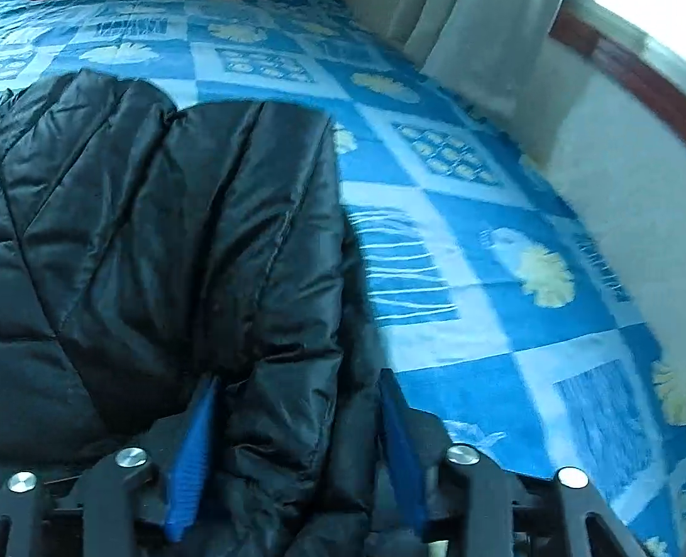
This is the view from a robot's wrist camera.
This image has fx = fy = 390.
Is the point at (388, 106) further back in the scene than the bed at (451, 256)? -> yep
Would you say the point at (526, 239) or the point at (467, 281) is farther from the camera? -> the point at (526, 239)
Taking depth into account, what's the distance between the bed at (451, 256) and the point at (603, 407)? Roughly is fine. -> about 242 mm
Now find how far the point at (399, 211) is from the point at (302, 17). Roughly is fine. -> about 930 mm
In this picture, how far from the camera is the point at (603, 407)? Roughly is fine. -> about 329 mm
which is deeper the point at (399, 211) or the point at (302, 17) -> the point at (302, 17)
